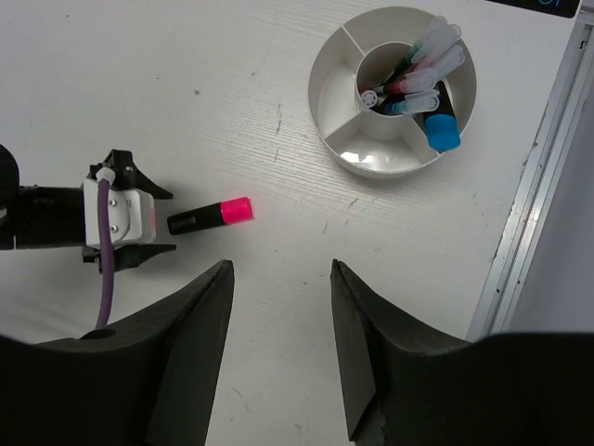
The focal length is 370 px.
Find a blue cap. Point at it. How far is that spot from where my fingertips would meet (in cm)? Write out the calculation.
Where the fingertips would meet: pixel (281, 268), depth ≈ 14.9 cm
Blue cap: pixel (442, 132), depth ≈ 30.7 cm
Ahead = object depth - fingertip depth = 30.7 - 14.9 = 15.8 cm
Right of the fingertips ≈ 12.9 cm
Down from the fingertips ≈ -9.8 cm
Distance = √(ahead² + right² + down²) = √(15.8² + 12.9² + (-9.8)²) = 22.6 cm
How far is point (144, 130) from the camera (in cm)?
45.8
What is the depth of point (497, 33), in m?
0.394
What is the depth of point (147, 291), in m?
0.463
